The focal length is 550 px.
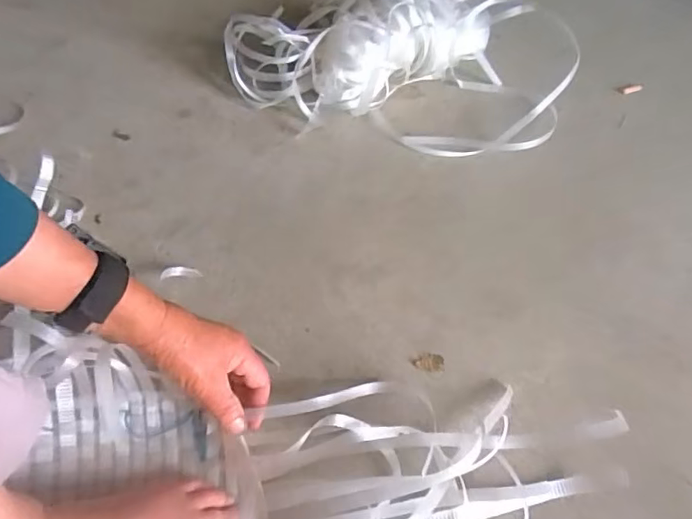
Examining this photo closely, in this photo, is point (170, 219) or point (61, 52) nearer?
point (170, 219)

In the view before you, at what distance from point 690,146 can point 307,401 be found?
65.5 centimetres

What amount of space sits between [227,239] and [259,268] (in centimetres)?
5.4

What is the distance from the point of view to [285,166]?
2.217 feet

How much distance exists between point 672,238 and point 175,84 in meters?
0.676

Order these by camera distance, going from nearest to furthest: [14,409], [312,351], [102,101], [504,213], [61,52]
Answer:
[14,409]
[312,351]
[504,213]
[102,101]
[61,52]

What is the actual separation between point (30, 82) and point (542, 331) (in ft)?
2.482

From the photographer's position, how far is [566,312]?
0.586 meters

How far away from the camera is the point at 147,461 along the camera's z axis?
1.502 feet

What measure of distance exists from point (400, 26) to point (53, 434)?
1.949ft

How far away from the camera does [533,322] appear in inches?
22.67

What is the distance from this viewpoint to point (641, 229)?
675 millimetres

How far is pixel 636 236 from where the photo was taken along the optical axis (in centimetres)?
66.7

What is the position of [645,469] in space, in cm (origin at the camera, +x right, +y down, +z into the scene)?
(25.5, 18.0, 48.5)

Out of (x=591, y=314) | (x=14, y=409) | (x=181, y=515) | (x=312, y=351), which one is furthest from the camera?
(x=591, y=314)

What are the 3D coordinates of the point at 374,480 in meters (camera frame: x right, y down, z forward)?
(0.021, 0.171, 0.428)

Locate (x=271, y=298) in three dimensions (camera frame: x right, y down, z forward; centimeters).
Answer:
(-7.8, 4.0, 56.1)

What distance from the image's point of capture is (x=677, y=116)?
81.4 centimetres

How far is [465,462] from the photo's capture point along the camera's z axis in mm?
419

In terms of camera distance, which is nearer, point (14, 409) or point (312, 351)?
point (14, 409)

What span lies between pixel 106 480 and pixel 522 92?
717 millimetres

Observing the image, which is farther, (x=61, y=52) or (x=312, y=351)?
(x=61, y=52)

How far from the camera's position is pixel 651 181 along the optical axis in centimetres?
72.8
